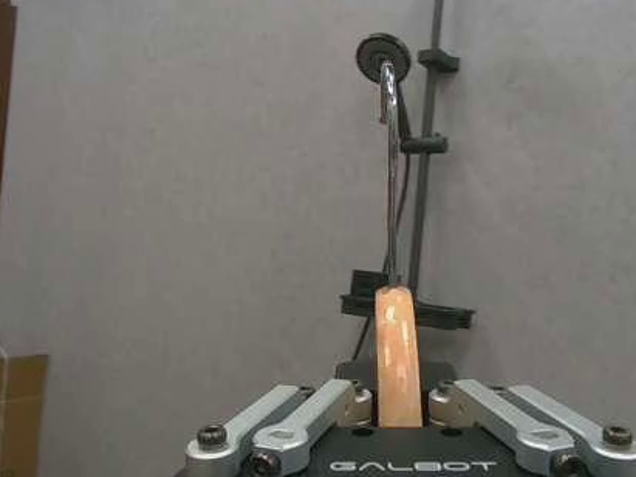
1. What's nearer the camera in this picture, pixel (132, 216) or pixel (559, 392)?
Pixel (559, 392) is closer.
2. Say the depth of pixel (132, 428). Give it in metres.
Estimated at 1.96 m.
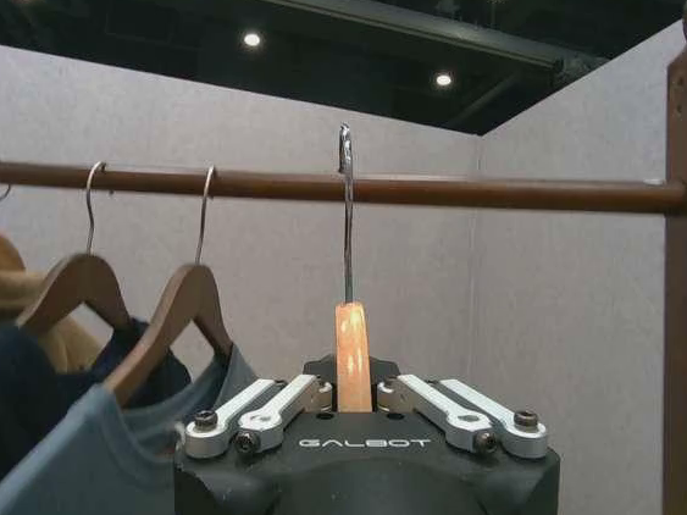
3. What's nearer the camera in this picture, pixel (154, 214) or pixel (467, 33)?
Pixel (154, 214) is closer.
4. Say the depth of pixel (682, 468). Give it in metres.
Estimated at 0.34 m.
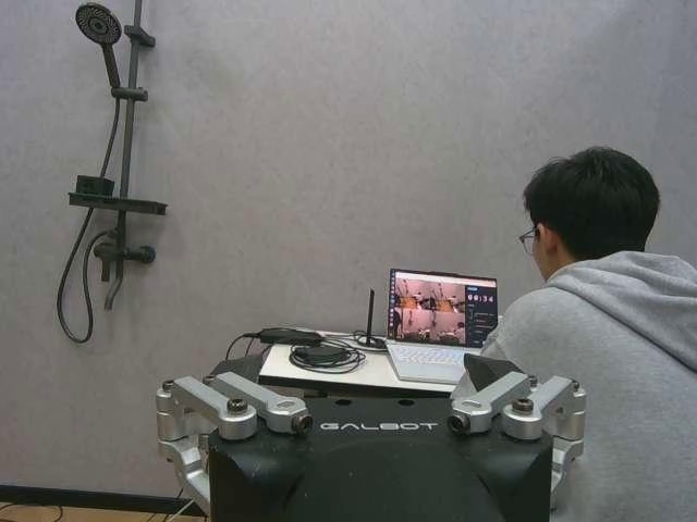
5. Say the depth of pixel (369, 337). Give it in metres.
Estimated at 1.28 m.
